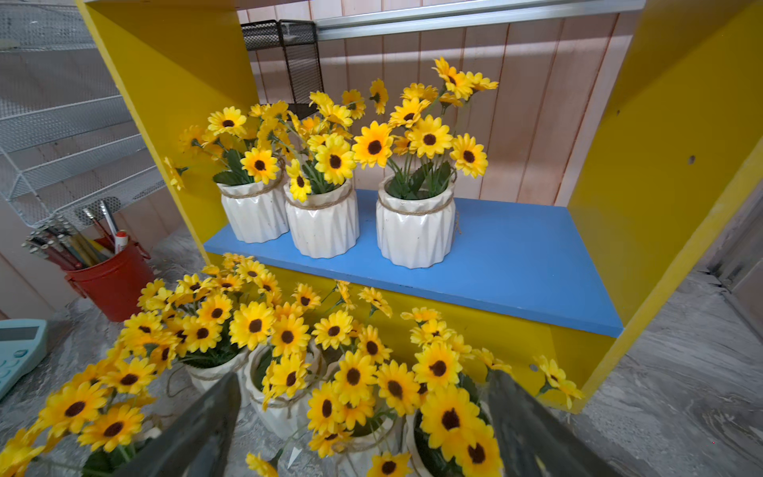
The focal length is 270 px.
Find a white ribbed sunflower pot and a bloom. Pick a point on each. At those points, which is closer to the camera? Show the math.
White ribbed sunflower pot: pixel (324, 224), depth ~ 31.6 cm
Bloom: pixel (372, 148), depth ~ 22.3 cm
Compare the depths: 22.3 < 31.6
Closer: bloom
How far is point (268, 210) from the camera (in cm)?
36.6
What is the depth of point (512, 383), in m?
0.081
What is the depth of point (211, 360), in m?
0.320
